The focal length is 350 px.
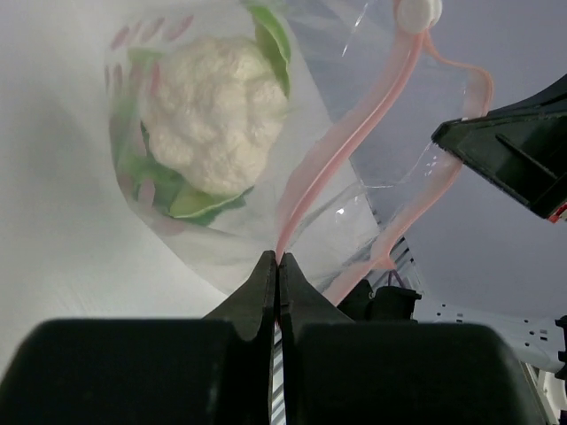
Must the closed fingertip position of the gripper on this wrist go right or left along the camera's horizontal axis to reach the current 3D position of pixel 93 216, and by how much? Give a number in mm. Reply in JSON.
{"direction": "left", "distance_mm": 227}

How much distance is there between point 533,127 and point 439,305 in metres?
0.38

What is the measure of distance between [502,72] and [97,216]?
699mm

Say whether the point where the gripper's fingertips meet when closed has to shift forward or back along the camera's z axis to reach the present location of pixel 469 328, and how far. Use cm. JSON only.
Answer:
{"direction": "back", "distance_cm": 11.6}

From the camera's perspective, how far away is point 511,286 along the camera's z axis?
0.74 m

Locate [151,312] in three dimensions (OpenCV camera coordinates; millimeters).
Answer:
(-167, 121, 430)

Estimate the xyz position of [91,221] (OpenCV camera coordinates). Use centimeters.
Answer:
(-23.0, 0.7, 40.8)

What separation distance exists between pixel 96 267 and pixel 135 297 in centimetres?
5.9

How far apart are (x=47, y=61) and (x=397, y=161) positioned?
0.55 meters

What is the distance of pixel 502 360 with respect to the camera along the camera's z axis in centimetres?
3.1

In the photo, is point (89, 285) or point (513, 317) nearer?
point (89, 285)

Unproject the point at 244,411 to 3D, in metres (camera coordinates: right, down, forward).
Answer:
(-0.006, 0.030, 0.052)

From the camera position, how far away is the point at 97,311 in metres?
0.39

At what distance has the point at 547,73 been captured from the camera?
0.57 meters

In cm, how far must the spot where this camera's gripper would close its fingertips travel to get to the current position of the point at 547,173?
18.6

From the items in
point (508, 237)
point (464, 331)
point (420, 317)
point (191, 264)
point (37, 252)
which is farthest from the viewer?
point (508, 237)

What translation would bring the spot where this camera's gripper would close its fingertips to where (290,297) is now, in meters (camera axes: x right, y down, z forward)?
(0.003, 0.003, -0.056)

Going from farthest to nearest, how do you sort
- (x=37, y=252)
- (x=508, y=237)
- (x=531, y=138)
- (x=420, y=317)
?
(x=508, y=237) > (x=420, y=317) > (x=37, y=252) > (x=531, y=138)

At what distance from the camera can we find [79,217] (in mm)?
400

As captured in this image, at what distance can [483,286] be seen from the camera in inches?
30.93

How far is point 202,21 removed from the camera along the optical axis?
501mm

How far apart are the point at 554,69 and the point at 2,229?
806mm

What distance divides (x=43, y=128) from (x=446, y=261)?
0.82m

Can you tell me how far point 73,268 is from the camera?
38.5 centimetres

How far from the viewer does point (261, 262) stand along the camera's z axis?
128 millimetres

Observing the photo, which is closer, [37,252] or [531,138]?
[531,138]
